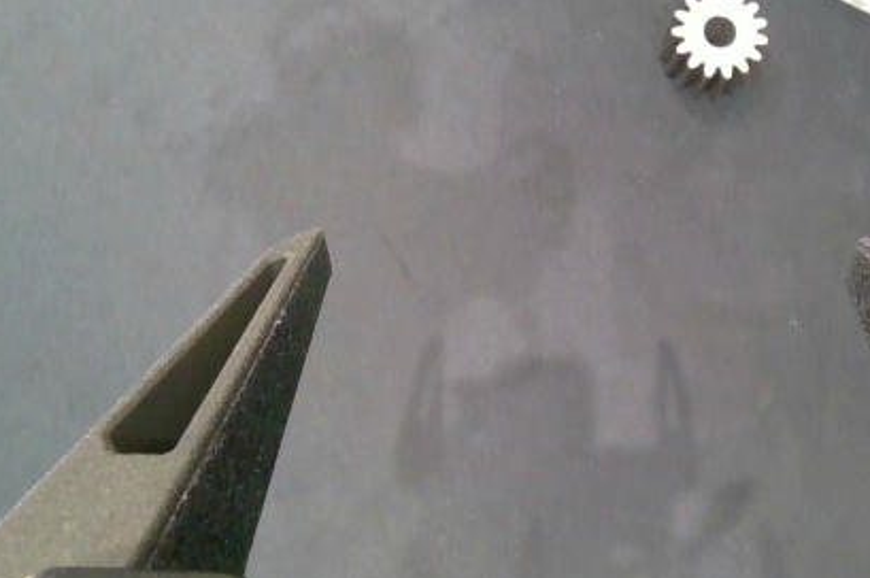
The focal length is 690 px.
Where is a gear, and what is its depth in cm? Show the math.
Location: (713, 43)
Opposite edges: (679, 25), (757, 58)
Apparent span = √((757 − 679)² + (58 − 25)²) = 85 px
True span ≈ 3.7 cm
Distance = focal length × true span / apparent span = 690 × 3.7 / 85 = 30.0 cm
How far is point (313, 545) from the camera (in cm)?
30.0
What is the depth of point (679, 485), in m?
0.308
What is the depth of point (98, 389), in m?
0.302
